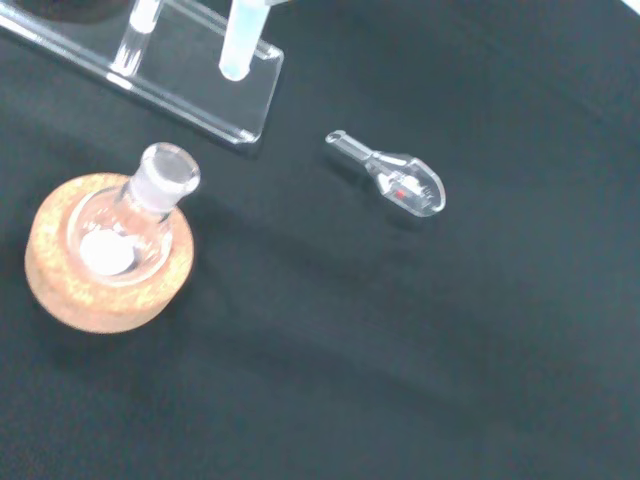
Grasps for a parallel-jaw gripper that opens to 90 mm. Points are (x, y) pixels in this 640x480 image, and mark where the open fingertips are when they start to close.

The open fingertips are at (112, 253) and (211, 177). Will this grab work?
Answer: Yes

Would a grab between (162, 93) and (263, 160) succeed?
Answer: No

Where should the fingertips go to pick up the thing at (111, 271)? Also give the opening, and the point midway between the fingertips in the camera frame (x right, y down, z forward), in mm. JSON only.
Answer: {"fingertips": [[83, 153], [203, 255]], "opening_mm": 71, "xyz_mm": [-83, -17, 285]}

